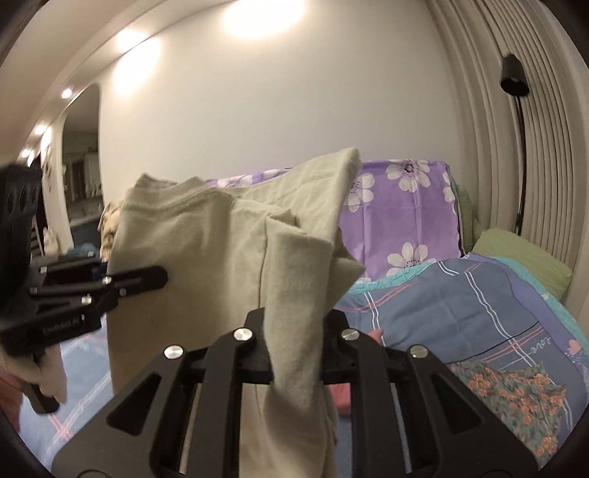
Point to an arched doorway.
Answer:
[81, 147]

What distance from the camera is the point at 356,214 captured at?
0.99m

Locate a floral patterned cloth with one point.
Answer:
[515, 397]

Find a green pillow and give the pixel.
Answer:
(522, 257)

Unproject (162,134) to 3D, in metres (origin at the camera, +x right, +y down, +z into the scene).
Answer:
(-0.892, -0.669, 1.233)

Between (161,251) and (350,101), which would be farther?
(350,101)

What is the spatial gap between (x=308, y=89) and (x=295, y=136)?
304 millimetres

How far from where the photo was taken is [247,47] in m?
1.04

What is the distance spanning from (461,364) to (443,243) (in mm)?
705

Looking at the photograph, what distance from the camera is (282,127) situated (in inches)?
44.94

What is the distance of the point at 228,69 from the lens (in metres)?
1.09

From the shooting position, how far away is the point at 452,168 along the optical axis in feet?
3.49

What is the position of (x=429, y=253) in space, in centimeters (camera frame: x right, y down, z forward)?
(59.2, 9.1, 86.9)

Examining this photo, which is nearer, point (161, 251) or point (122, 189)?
point (161, 251)

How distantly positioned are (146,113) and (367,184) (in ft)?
5.19

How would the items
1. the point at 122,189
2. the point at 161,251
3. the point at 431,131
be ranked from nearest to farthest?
the point at 161,251 → the point at 431,131 → the point at 122,189

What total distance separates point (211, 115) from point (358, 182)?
3.100 feet

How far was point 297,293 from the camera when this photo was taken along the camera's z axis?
7.6 cm

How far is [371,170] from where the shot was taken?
1.02m

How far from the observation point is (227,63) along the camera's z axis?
1.08 meters
